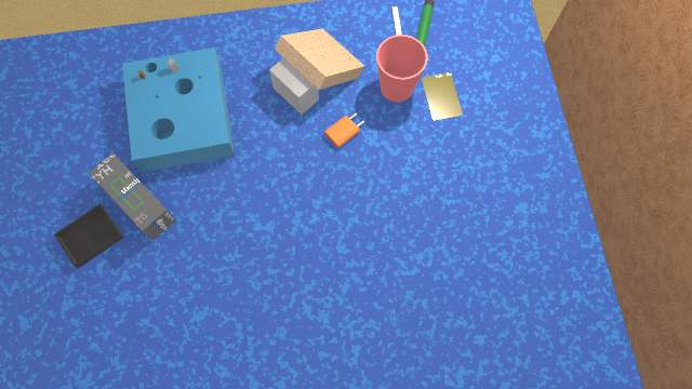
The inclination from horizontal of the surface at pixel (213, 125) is 0 degrees.
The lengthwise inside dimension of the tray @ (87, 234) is 7.7 centimeters.
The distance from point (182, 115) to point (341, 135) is 26.3 centimeters.
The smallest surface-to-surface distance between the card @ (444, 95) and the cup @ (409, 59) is 1.7 centimeters.
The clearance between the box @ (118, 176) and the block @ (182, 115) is 1.3 centimeters.
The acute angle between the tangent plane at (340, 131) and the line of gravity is 90 degrees.
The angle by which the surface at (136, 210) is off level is 0 degrees.
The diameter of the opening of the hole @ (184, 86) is 3.1 centimeters.
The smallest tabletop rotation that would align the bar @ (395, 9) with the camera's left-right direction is 84 degrees.
